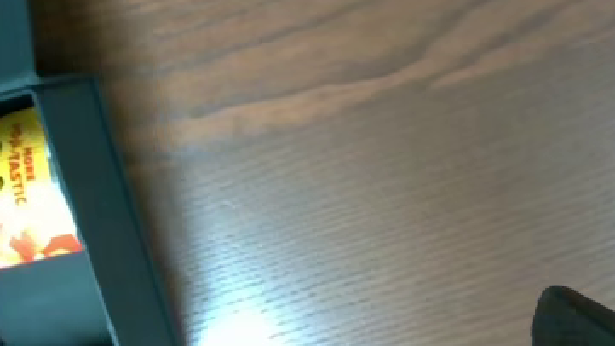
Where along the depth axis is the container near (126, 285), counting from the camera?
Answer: Maybe 247 mm.
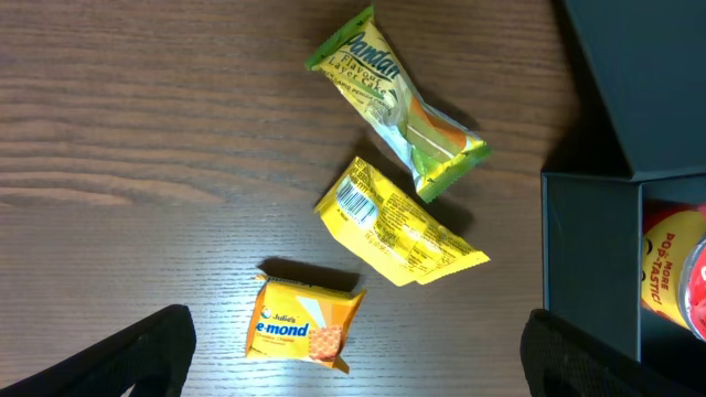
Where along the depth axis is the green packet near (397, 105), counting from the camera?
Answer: Maybe 215 mm.
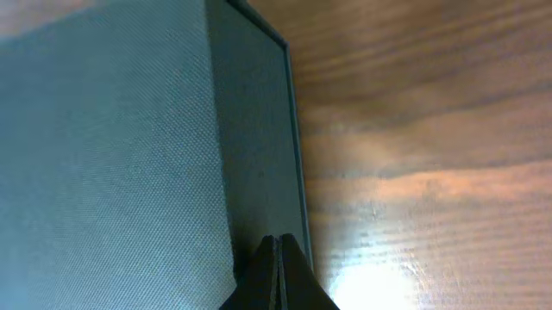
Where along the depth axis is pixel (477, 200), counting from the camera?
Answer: Maybe 134 mm.
